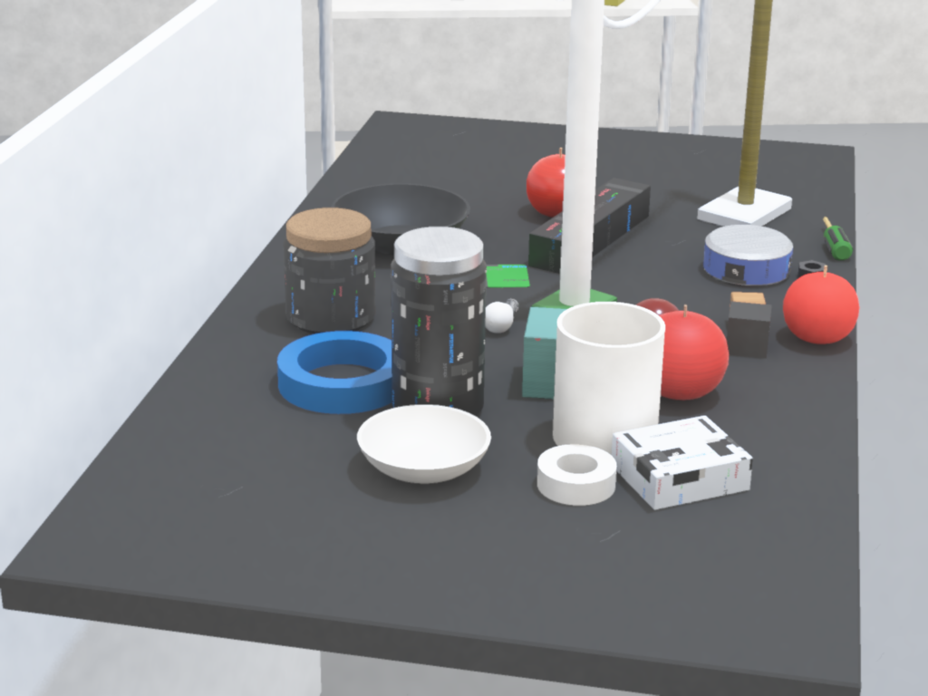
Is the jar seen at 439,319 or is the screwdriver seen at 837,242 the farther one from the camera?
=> screwdriver
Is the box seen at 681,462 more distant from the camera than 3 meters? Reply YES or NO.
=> NO.
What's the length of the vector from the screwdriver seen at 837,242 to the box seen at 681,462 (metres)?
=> 0.51
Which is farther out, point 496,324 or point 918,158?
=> point 918,158
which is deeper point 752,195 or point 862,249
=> point 862,249
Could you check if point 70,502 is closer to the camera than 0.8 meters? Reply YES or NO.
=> NO.
